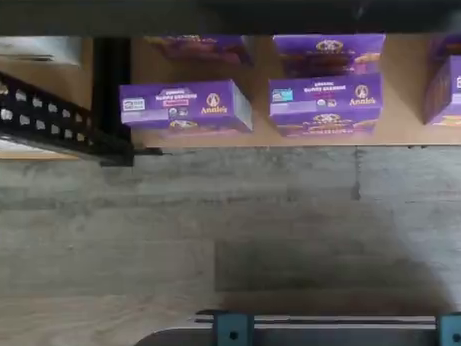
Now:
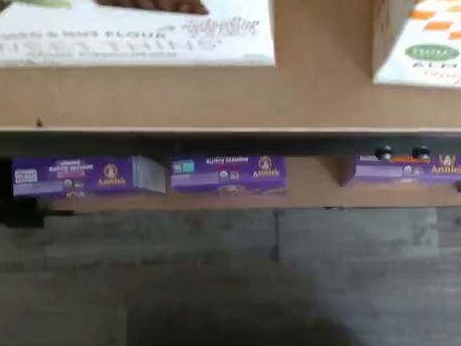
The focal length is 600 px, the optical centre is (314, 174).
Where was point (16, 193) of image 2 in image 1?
[123, 121]
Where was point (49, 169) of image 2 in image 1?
[156, 98]
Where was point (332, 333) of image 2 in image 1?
[413, 270]
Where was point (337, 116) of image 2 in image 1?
out of view
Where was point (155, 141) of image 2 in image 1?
[340, 8]
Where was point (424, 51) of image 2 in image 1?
out of view
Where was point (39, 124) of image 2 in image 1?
out of view
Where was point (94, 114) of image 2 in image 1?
out of view
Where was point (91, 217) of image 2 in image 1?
[178, 156]
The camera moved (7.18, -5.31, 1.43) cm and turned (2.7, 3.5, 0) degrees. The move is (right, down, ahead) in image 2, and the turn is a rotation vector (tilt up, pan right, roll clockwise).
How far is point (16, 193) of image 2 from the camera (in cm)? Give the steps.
In image 1: (123, 121)
Lens distortion: small
Without the rotation = (123, 121) rotated by (-2.7, -3.5, 0) degrees = (82, 149)
Disparity in x = 82 - 16 = 66 px
Pixels from centre = 82 - 314 = -232 px
Depth = (focal length · move right - pixels from centre · move ahead) / disparity = (600 · 7.18 - (-232) · 1.43) / 66 = (4308 - (-331.76)) / 66 = 4639.76 / 66 = 70.3 cm
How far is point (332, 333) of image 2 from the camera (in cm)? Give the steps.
In image 1: (413, 270)
Lens distortion: small
Without the rotation = (413, 270) rotated by (-2.7, -3.5, 0) degrees = (376, 298)
Disparity in x = 376 - 332 = 44 px
Pixels from centre = 376 - 314 = 62 px
Depth = (focal length · move right - pixels from centre · move ahead) / disparity = (600 · 7.18 - 62 · 1.43) / 44 = (4308 - 88.66) / 44 = 4219.34 / 44 = 95.9 cm
